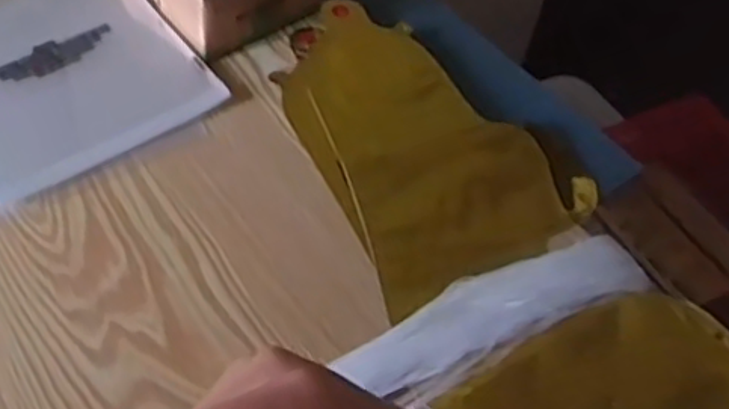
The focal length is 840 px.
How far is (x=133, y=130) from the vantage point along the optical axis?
0.66 metres

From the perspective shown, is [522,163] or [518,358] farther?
[522,163]

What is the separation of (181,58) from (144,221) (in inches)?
6.57

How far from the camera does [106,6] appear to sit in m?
0.73

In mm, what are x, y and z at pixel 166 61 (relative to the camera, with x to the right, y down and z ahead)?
(-169, -123, 702)

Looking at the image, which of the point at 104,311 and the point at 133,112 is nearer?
the point at 104,311

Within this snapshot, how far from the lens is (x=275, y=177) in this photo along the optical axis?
0.65m

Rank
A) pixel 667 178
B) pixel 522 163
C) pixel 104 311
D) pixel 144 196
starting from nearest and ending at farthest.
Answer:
pixel 104 311 → pixel 144 196 → pixel 522 163 → pixel 667 178

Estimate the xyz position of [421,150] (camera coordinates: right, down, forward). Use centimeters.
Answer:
(4.3, -4.3, 67.0)

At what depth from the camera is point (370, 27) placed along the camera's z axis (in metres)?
0.75

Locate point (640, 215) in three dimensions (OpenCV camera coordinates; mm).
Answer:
(361, 11, 1189)

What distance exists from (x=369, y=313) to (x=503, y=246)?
0.12 meters

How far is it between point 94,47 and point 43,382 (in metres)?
0.30

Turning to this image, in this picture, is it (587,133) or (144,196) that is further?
(587,133)

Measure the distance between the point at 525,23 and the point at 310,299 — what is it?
1.39m

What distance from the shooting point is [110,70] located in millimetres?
691

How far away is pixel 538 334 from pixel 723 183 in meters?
0.71

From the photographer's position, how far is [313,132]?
67.9 centimetres

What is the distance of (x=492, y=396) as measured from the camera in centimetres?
56.2

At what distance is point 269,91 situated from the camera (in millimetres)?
703

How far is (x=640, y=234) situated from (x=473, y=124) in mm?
551

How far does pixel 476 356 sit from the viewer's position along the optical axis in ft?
1.80

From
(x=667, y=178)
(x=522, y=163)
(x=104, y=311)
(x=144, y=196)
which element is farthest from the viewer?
(x=667, y=178)
